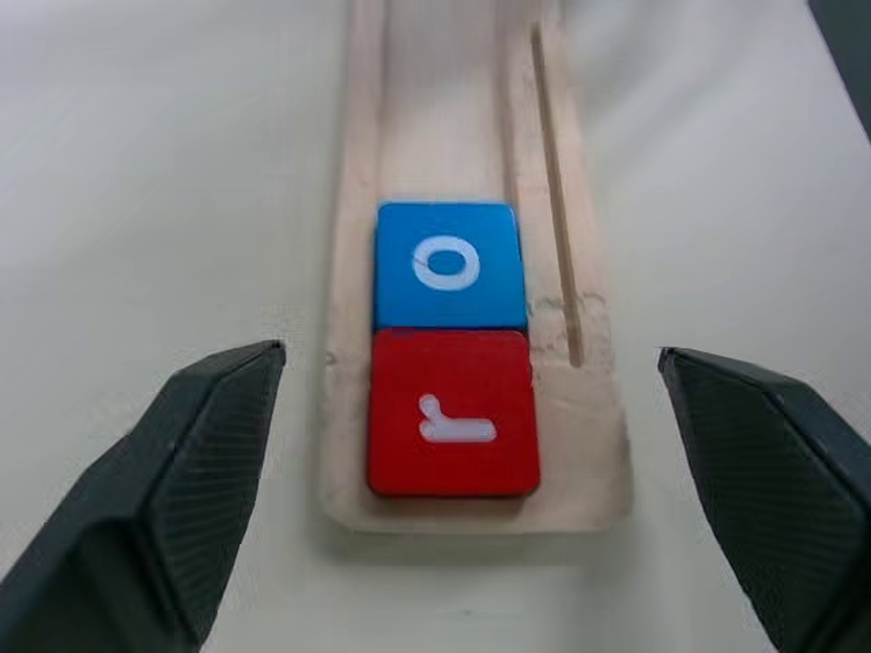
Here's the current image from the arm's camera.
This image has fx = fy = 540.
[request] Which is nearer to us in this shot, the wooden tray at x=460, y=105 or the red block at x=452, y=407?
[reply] red block
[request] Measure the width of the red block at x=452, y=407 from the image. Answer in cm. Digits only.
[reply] 3.0
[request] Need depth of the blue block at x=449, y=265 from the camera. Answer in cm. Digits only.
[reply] 11.1
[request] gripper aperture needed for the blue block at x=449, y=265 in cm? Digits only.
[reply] 3.0
